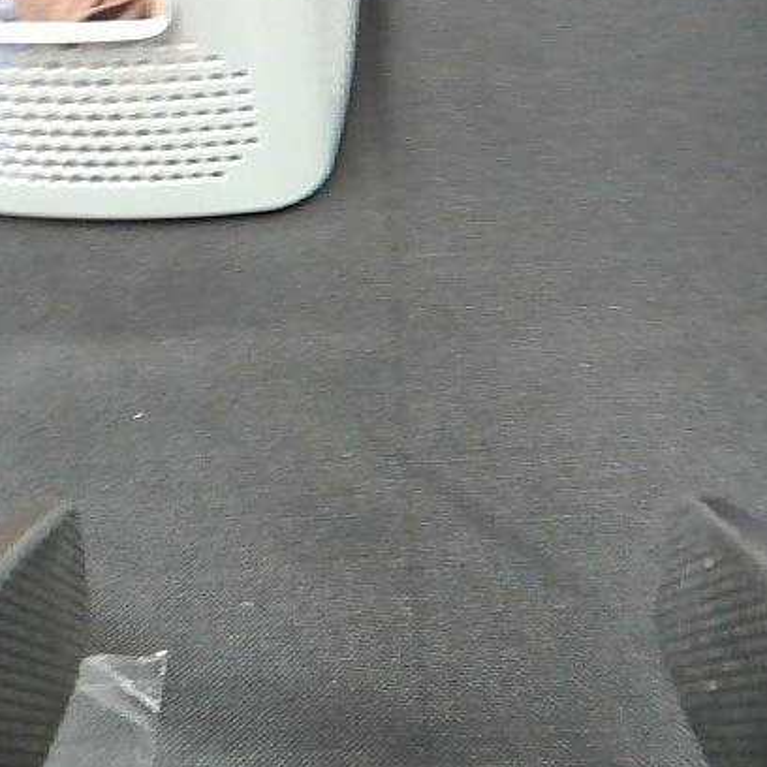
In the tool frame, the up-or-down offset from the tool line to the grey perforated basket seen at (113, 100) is 0.014m up.
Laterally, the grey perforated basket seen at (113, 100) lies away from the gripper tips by 0.117m to the left.
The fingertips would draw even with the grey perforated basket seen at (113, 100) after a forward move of 0.348m.
